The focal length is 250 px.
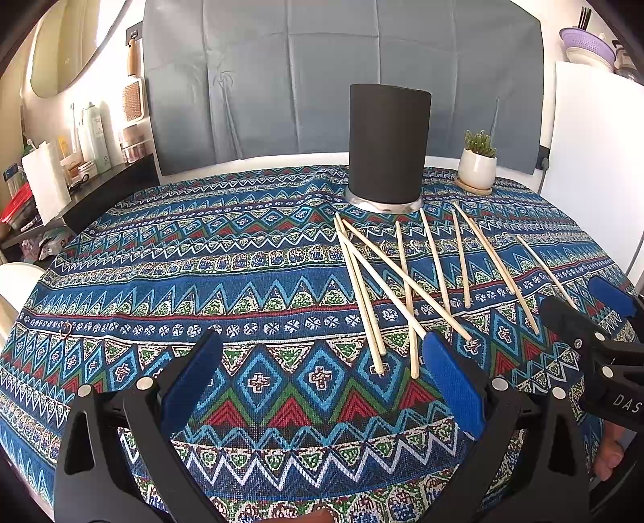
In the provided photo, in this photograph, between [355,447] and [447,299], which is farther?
[447,299]

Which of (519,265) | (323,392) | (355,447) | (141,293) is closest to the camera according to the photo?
(355,447)

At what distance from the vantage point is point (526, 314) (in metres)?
0.162

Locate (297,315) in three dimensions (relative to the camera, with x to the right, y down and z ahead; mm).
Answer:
(-17, 38, 176)

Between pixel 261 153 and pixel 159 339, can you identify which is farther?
pixel 261 153

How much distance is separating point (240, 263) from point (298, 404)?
0.143 meters

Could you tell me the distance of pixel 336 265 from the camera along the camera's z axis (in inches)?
8.78

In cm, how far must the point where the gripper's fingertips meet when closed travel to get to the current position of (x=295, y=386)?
4.0

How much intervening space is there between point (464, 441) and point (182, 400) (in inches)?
5.55

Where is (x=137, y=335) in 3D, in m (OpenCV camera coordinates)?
(-0.148, 0.058, 0.154)

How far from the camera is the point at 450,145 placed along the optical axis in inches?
21.44

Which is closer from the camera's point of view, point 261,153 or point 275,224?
point 275,224

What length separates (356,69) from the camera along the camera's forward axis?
43.1 centimetres

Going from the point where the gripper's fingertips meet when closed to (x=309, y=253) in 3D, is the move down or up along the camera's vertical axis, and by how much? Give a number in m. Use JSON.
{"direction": "up", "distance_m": 0.044}

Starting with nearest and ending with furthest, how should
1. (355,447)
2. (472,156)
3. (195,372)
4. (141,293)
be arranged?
(195,372), (355,447), (141,293), (472,156)

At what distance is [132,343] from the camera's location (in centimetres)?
14.7

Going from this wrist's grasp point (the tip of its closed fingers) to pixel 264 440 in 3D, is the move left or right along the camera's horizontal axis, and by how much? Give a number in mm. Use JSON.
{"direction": "left", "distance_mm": 30}

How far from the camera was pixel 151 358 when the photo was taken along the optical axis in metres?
0.139

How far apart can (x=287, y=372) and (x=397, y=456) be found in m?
0.082

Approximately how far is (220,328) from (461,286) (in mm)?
203

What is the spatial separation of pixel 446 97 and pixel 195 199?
615 mm

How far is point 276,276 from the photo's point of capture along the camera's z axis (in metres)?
0.213

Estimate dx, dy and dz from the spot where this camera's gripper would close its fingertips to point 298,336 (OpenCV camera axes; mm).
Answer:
(-15, 14, 31)

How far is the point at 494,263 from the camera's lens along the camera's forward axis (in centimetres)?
22.0

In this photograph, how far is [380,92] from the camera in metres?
0.225

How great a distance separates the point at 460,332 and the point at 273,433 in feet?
0.443

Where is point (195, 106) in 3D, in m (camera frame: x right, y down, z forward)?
(-0.305, -0.378, 0.455)
